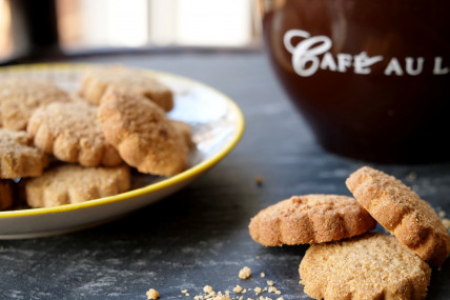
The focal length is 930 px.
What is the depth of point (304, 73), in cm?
44.4
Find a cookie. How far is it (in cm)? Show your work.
Location: (365, 274)
Endpoints: (300, 270), (429, 278)
Size in the image = sqrt((429 - 300)**2 + (278 - 270)**2) = 129 px
Physical size ~ 4.7 cm
Depth = focal length * physical size / size in the image = 930 * 4.7 / 129 = 33.9 cm
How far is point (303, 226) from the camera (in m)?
0.35
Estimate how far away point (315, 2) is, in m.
0.42
